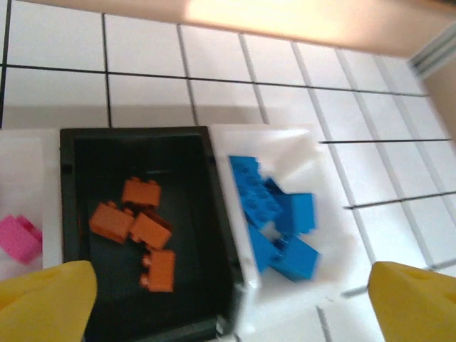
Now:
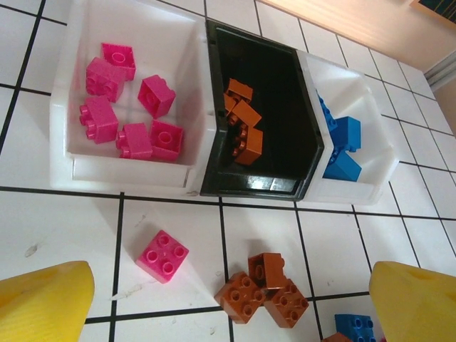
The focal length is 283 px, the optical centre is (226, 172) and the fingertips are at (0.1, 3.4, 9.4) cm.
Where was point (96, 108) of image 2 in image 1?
out of view
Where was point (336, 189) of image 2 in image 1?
[281, 305]
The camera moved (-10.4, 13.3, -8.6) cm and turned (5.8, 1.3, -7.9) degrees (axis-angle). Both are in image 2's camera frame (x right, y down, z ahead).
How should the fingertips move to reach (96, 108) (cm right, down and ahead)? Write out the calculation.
Same point in image 1: out of view, so can't triangulate
Depth ≈ 24.8 cm
Right of the camera = (x − centre x) × depth / focal length = (96 − 226) × 24.8 / 283 = -11.4 cm
Down from the camera = (y − centre y) × depth / focal length = (108 − 172) × 24.8 / 283 = -5.6 cm
From the fingertips = (right, down, depth) − fingertips = (-11.4, -5.6, 24.8) − (0.1, 3.4, 9.4) = (-11.5, -9.0, 15.4) cm
Between the fingers? no
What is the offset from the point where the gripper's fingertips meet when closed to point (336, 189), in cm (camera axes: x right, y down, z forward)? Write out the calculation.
Same point in image 1: (281, 305)
Lens distortion: small
Corrected for the turn = (281, 305) rotated by (-5.8, -1.3, 7.9) degrees = (255, 348)
Shift in y = 348 − 189 = 159 px
Pixels from centre = 348 − 172 = 176 px
Depth = (focal length × move down − pixels from centre × move ahead) / shift = (283 × 13.3 − 176 × (-8.6)) / 159 = (3763.9 − (-1513.6)) / 159 = 5277.5 / 159 = 33.2 cm
Right of the camera = (x − centre x) × depth / focal length = (336 − 226) × 33.2 / 283 = 12.9 cm
Down from the camera = (y − centre y) × depth / focal length = (189 − 172) × 33.2 / 283 = 2.0 cm
From the fingertips = (right, down, depth) − fingertips = (12.9, 2.0, 33.2) − (0.1, 3.4, 9.4) = (12.8, -1.4, 23.8) cm
Between the fingers? no
